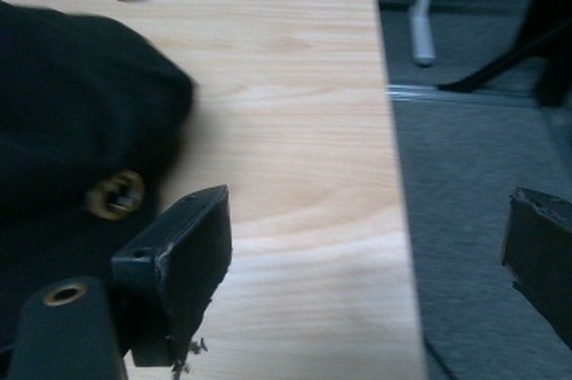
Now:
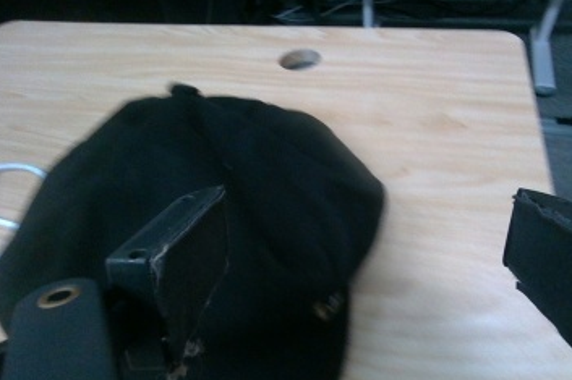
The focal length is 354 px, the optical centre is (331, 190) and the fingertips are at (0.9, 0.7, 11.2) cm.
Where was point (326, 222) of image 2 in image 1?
[102, 103]
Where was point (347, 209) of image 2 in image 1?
[132, 91]
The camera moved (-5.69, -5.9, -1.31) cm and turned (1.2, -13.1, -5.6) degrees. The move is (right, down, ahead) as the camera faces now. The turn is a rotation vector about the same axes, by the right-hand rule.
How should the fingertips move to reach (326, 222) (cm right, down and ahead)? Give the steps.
Match in image 1: (102, 103)
Lens distortion: small
Corrected for the turn = (102, 103) rotated by (-1.2, 13.1, 5.6) degrees = (212, 104)
Disparity in y = 104 - 222 = -118 px
Pixels from centre = 104 - 190 = -86 px
Depth = (focal length * move down - pixels from centre * move ahead) / disparity = (354 * (-5.9) - (-86) * (-1.31)) / (-118) = (-2088.6 - 112.66) / (-118) = -2201.26 / (-118) = 18.7 cm
Right of the camera = (x - centre x) * depth / focal length = (326 - 331) * 18.7 / 354 = -0.3 cm
Down from the camera = (y - centre y) * depth / focal length = (222 - 190) * 18.7 / 354 = 1.7 cm
Offset = (right, down, depth) - fingertips = (-0.3, 1.7, 18.7) - (0.9, 0.7, 11.2) = (-1.2, 1.0, 7.5) cm
Between the fingers? no
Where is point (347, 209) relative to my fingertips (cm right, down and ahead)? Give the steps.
Match in image 1: (132, 91)
Lens distortion: small
Corrected for the turn = (132, 91) rotated by (-1.2, 13.1, 5.6) degrees = (237, 94)
Disparity in y = 94 - 209 = -115 px
Pixels from centre = 94 - 190 = -96 px
Depth = (focal length * move down - pixels from centre * move ahead) / disparity = (354 * (-5.9) - (-96) * (-1.31)) / (-115) = (-2088.6 - 125.76) / (-115) = -2214.36 / (-115) = 19.3 cm
Right of the camera = (x - centre x) * depth / focal length = (347 - 331) * 19.3 / 354 = 0.9 cm
Down from the camera = (y - centre y) * depth / focal length = (209 - 190) * 19.3 / 354 = 1.0 cm
Offset = (right, down, depth) - fingertips = (0.9, 1.0, 19.3) - (0.9, 0.7, 11.2) = (0.0, 0.3, 8.1) cm
Between the fingers? no
